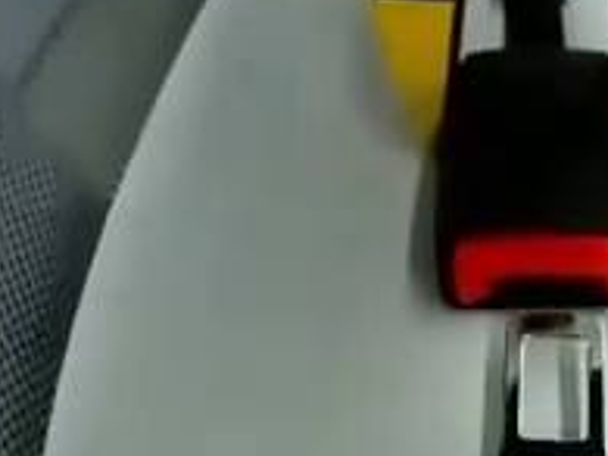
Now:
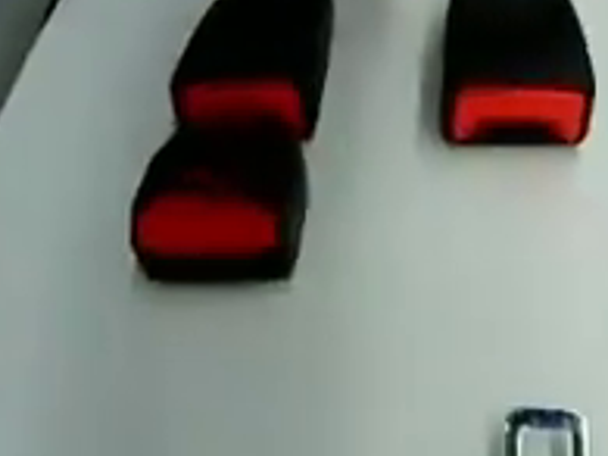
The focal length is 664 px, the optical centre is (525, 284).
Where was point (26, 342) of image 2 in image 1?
out of view
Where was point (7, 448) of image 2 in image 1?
out of view
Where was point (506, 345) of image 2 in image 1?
out of view
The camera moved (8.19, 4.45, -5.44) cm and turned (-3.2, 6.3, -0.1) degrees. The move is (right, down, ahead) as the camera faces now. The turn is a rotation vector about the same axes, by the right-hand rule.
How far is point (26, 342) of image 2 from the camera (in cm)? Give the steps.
In image 1: out of view, so can't triangulate
Estimated depth: about 17.7 cm
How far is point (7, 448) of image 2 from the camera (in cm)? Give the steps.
In image 1: out of view, so can't triangulate
Estimated depth: about 16.0 cm
